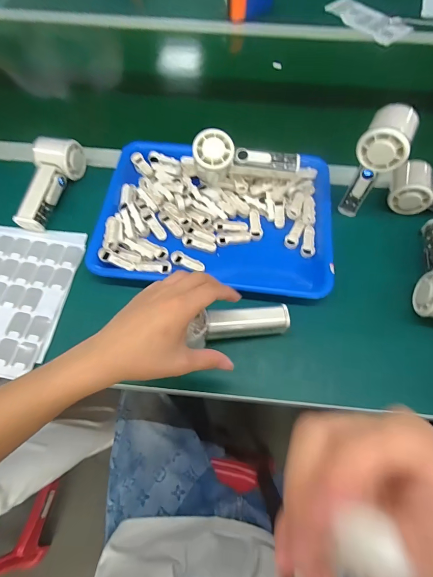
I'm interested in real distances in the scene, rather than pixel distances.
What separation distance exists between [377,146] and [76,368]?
0.398 m

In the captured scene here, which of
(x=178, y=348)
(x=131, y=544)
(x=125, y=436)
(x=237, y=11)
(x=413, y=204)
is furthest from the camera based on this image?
(x=237, y=11)

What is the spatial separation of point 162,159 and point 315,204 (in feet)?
0.832

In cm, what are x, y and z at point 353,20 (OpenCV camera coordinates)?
(32.0, -62.7, 73.1)

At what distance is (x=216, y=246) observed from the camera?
0.457 meters

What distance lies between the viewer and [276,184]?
0.484m

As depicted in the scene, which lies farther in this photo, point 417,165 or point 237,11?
point 237,11

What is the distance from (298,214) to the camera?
0.469 m

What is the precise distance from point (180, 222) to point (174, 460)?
382mm

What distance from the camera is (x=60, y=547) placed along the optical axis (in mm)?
914

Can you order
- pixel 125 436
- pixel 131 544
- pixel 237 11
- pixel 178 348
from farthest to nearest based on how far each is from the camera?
1. pixel 237 11
2. pixel 125 436
3. pixel 131 544
4. pixel 178 348

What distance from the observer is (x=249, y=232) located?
464 mm

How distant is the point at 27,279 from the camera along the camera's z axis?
44.1 centimetres

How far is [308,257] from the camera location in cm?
45.3

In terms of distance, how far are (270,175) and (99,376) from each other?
0.381 meters

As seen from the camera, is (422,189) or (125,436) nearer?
(422,189)

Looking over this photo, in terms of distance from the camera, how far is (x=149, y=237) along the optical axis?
461mm

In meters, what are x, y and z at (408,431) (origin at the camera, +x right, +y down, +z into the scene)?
(0.083, 0.061, 0.135)

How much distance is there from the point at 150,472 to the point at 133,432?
7.3 centimetres

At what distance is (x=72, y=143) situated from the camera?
0.482 metres

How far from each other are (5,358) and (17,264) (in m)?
0.138

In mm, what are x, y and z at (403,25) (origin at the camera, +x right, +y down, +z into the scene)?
(424, -598, 710)

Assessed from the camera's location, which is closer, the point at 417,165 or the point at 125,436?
the point at 417,165
